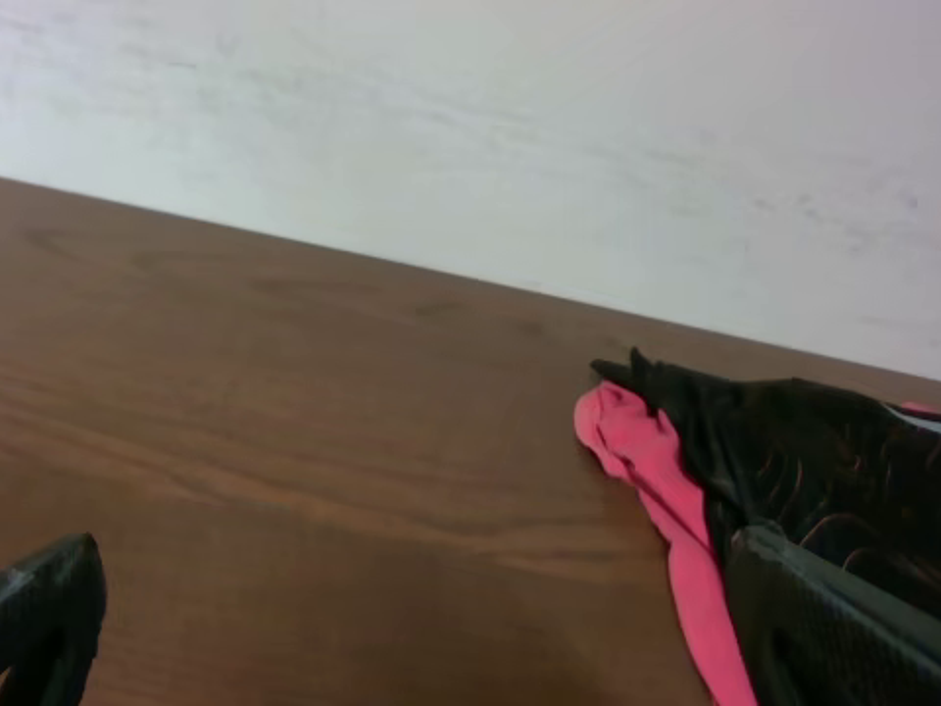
[request] Need the left-right offset of the black garment at [906, 501] wrt the fingertips. Give it in millimeters. Format: JSON Count right as positive.
[reply] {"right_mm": 312}
[request] Would a move to the left bring the gripper in line with the cloth at [632, 440]? Format: JSON
[reply] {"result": false}
[request] Given the gripper's current pointing direction, how far ahead of the fingertips is the cloth at [632, 440]? Give it in millimeters. Format: JSON
[reply] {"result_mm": 268}
[request] Along the line the hand is pointing, how far ahead of the fingertips does the black garment at [906, 501] lie? Give it in millimeters. Format: JSON
[reply] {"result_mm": 253}
